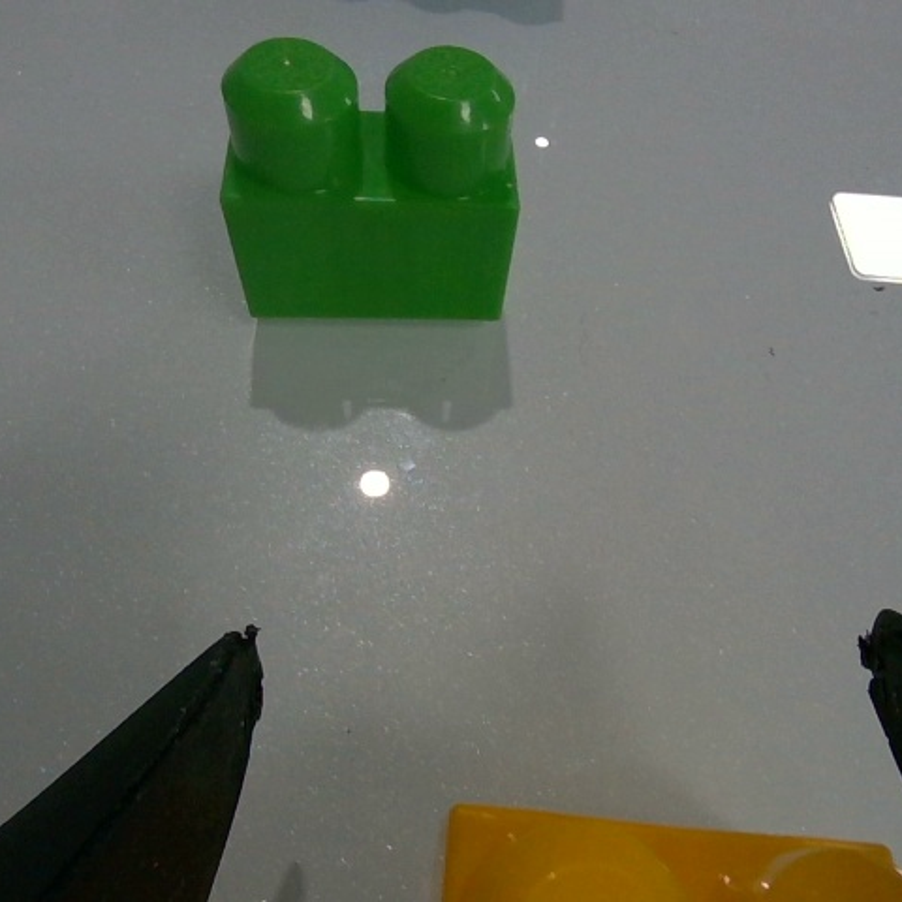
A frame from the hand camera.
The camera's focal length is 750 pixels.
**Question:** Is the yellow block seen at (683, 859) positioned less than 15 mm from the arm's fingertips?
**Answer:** nope

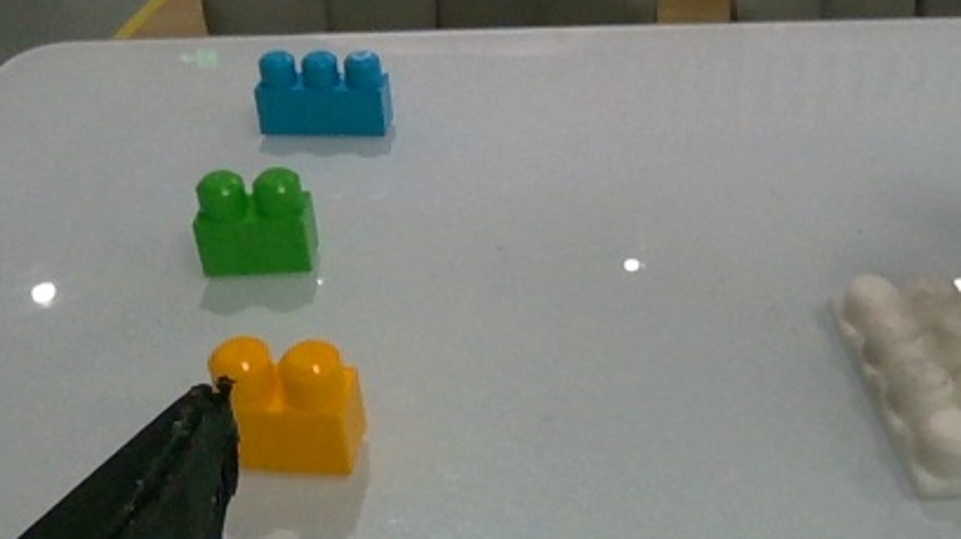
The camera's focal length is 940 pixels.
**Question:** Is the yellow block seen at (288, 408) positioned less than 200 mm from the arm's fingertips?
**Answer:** nope

